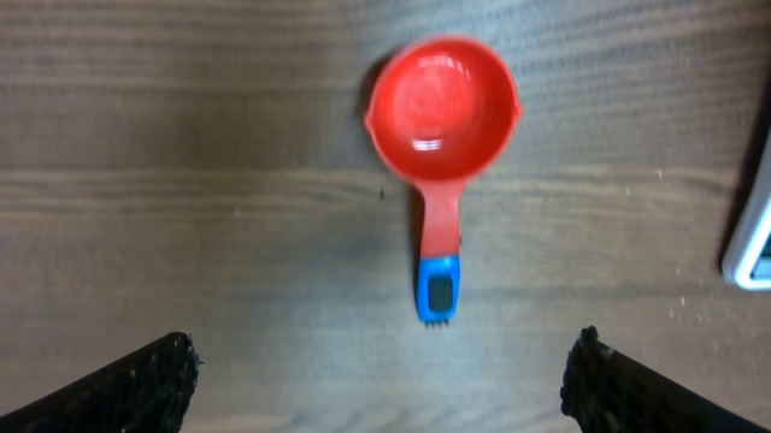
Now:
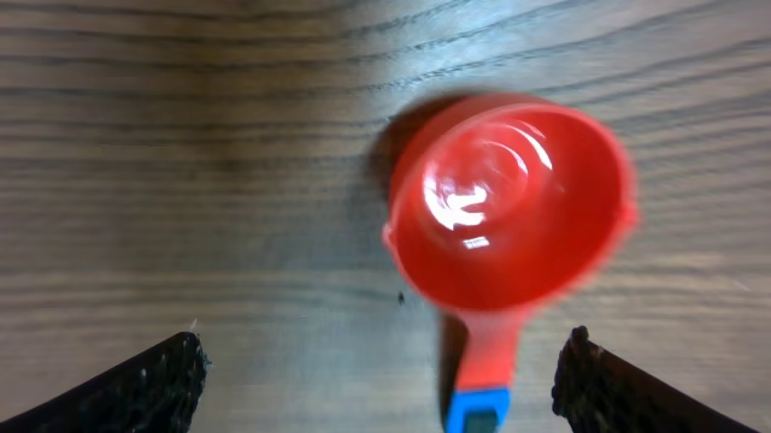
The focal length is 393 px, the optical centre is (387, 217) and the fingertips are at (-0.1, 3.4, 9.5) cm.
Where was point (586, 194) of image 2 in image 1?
[494, 102]
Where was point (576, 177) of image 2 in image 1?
[486, 90]
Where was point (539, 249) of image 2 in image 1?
[470, 144]
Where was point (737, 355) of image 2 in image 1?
[633, 250]
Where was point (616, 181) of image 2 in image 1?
[510, 88]
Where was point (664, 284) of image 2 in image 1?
[570, 189]
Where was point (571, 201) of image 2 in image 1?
[485, 108]
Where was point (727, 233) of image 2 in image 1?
[611, 150]
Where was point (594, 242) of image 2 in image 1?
[502, 132]
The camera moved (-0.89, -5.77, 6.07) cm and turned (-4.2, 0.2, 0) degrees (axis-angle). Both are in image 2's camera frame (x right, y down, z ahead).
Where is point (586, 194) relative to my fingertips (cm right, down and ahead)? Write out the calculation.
Match in image 1: (494, 102)
Lens distortion: small
Without the rotation = (494, 102) rotated by (4.2, -0.2, 0) degrees = (495, 70)
Parallax in y = 70 - 194 = -124 px
Pixels from centre = 70 - 217 = -147 px
Depth = (focal length × move down - pixels from centre × move ahead) / parallax = (393 × (-5.77) - (-147) × 6.07) / (-124) = (-2267.61 - (-892.29)) / (-124) = -1375.32 / (-124) = 11.1 cm
Right of the camera = (x - centre x) × depth / focal length = (586 - 387) × 11.1 / 393 = 5.6 cm
Down from the camera = (y - centre y) × depth / focal length = (194 - 217) × 11.1 / 393 = -0.6 cm
Offset = (right, down, depth) - fingertips = (5.6, -0.6, 11.1) - (-0.1, 3.4, 9.5) = (5.7, -4.0, 1.6) cm
Between the fingers? no
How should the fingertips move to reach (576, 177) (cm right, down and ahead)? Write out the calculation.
Match in image 1: (486, 90)
Lens distortion: small
Without the rotation = (486, 90) rotated by (4.2, -0.2, 0) degrees = (487, 57)
Parallax in y = 57 - 177 = -120 px
Pixels from centre = 57 - 217 = -160 px
Depth = (focal length × move down - pixels from centre × move ahead) / parallax = (393 × (-5.77) - (-160) × 6.07) / (-120) = (-2267.61 - (-971.2)) / (-120) = -1296.41 / (-120) = 10.8 cm
Right of the camera = (x - centre x) × depth / focal length = (576 - 387) × 10.8 / 393 = 5.2 cm
Down from the camera = (y - centre y) × depth / focal length = (177 - 217) × 10.8 / 393 = -1.1 cm
Offset = (right, down, depth) - fingertips = (5.2, -1.1, 10.8) - (-0.1, 3.4, 9.5) = (5.3, -4.5, 1.3) cm
Between the fingers? no
